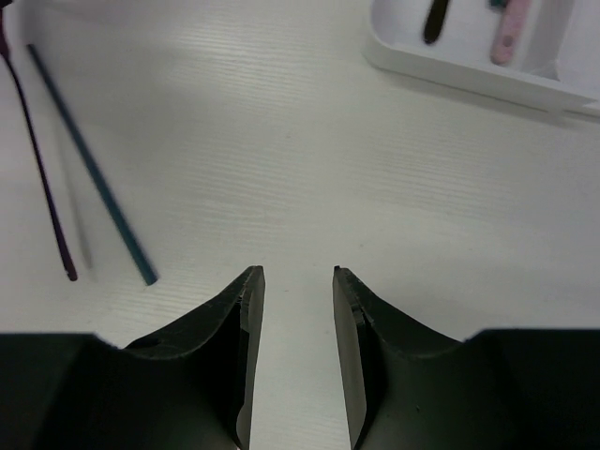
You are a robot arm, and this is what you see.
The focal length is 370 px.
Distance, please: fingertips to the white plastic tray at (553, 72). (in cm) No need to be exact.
20 cm

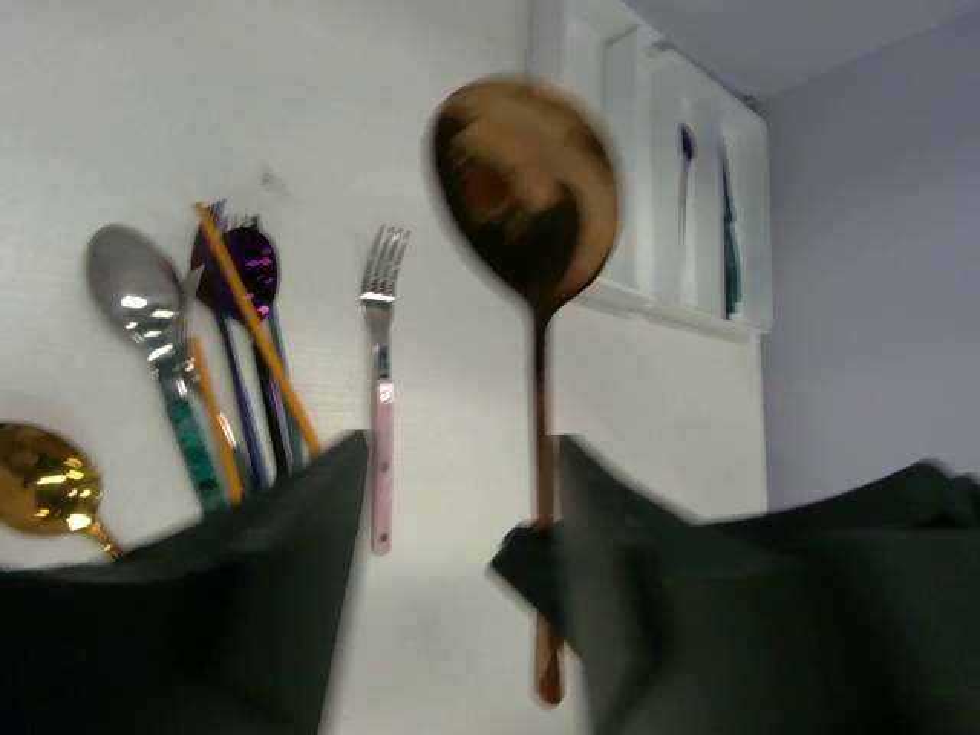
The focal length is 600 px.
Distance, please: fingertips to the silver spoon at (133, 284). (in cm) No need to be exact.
24 cm

